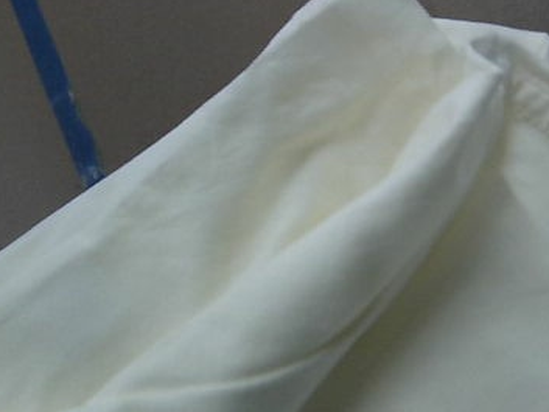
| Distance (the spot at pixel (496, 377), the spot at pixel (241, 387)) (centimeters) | 7 |
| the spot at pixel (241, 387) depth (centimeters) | 21 |
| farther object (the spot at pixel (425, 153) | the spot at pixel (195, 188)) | spot at pixel (195, 188) |
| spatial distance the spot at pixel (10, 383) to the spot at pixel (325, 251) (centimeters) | 12 |
